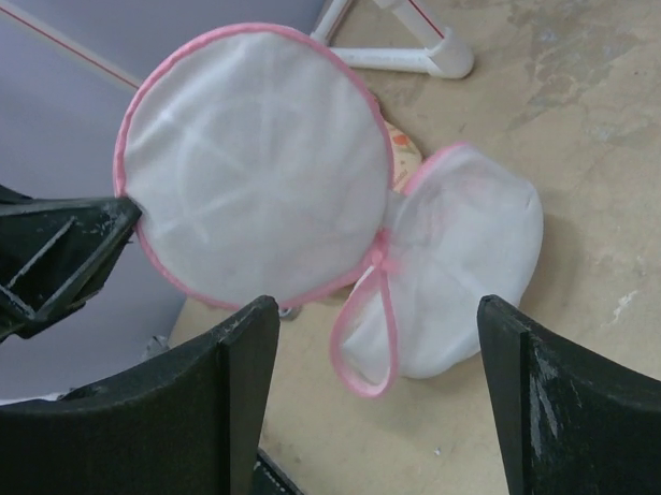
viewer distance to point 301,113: 0.257 meters
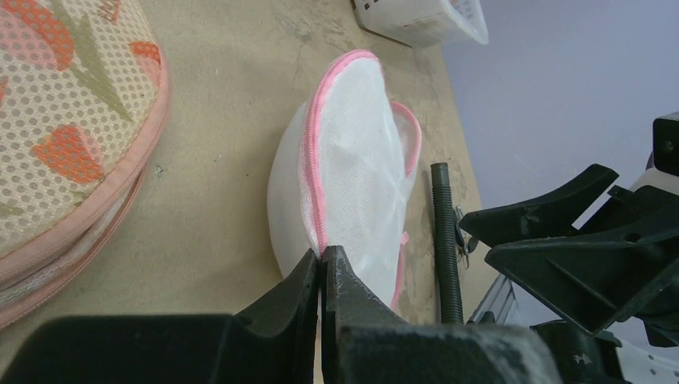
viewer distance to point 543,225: 0.268 meters
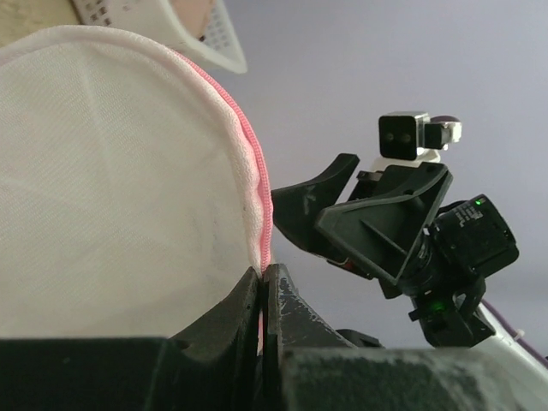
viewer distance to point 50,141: 0.153 meters
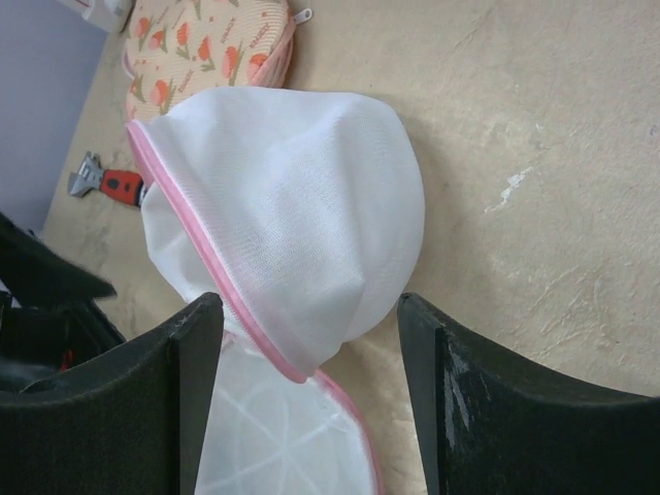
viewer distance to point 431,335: 0.110 meters
